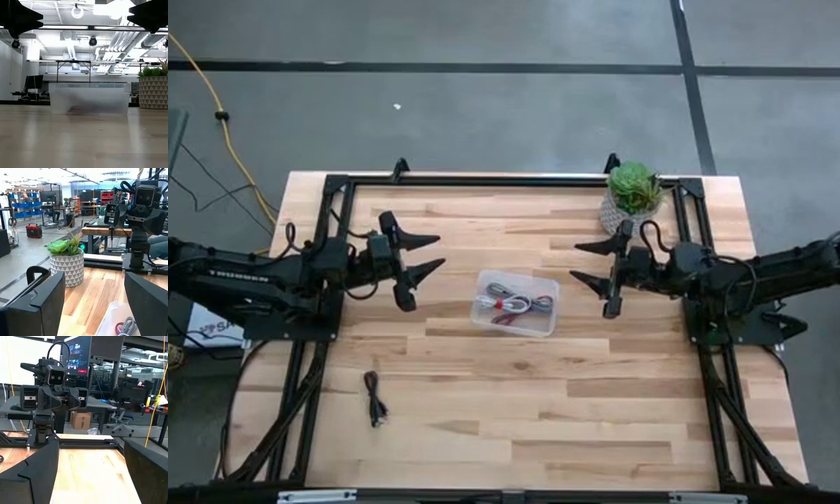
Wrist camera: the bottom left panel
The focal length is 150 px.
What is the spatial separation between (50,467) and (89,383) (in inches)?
62.95

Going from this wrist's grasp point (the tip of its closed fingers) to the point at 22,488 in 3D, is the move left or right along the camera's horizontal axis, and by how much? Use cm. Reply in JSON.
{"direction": "left", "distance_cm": 2.8}

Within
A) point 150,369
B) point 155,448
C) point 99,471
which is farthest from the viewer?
point 150,369

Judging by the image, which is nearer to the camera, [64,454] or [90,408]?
[64,454]

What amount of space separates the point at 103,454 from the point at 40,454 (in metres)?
0.620

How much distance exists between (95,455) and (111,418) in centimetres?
289.4

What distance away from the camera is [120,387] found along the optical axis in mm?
2241

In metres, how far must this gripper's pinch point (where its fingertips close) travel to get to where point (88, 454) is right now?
0.565

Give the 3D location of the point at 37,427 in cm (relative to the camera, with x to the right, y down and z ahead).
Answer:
(-19.7, 3.0, 63.3)

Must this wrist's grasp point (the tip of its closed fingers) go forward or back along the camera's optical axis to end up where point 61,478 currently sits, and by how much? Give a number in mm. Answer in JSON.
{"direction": "forward", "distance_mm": 374}

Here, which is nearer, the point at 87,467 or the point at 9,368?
the point at 87,467

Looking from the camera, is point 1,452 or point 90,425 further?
point 90,425

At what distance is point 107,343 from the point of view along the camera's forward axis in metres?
3.265

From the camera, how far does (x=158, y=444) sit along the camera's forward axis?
119.30 inches

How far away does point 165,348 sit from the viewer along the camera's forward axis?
3614 millimetres

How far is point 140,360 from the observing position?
3720 mm

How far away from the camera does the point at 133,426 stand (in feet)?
12.126

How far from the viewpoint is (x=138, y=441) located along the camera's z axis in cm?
311.7

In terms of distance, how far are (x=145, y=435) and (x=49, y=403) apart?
11.280 feet

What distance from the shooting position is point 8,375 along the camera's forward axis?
2.731 metres

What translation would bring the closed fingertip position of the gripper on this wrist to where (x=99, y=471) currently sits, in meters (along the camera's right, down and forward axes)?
(0.047, 0.167, 0.435)

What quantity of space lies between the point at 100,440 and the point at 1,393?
293.5 cm

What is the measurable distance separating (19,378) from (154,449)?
9.304 ft

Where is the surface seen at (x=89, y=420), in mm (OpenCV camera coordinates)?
(125, 15, 3327)

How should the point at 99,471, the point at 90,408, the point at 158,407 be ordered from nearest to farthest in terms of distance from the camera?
the point at 99,471
the point at 90,408
the point at 158,407

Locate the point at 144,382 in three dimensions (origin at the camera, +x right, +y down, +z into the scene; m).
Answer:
(0.896, -0.556, 2.281)

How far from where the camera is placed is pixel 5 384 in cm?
277.2
